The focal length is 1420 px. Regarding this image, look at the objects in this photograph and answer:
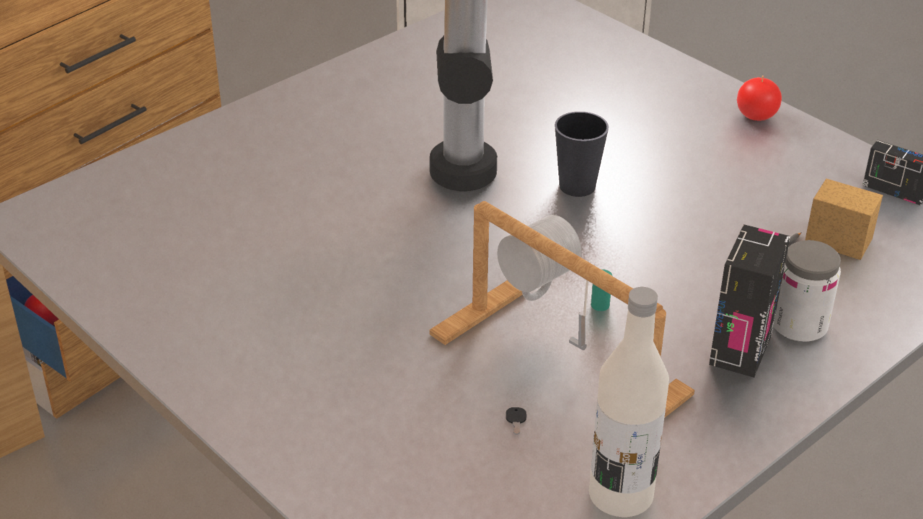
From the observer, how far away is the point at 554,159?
2206mm

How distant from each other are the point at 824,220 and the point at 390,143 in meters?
0.68

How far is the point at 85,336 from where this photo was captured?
1.89 metres

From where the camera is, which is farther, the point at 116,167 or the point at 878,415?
the point at 878,415

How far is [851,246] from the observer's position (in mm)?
2006

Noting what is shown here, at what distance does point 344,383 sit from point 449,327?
16.4cm

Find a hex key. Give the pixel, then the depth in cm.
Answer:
(581,333), 176.5 cm

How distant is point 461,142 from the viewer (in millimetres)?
2104

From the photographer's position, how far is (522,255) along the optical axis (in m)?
1.78

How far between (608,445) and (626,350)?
0.418ft

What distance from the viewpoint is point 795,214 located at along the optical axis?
2.10 meters

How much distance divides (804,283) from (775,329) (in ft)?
0.32

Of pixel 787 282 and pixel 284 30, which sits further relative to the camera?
pixel 284 30

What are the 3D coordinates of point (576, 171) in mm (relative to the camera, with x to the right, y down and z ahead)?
(170, -130, 2095)

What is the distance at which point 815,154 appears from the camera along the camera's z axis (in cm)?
222.2

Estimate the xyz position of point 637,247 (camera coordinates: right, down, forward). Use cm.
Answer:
(25.2, -1.7, 203.2)

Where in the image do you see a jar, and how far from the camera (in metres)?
(807, 290), 1.815 metres

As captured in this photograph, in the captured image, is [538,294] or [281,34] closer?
[538,294]

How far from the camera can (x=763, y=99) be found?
2.25 m
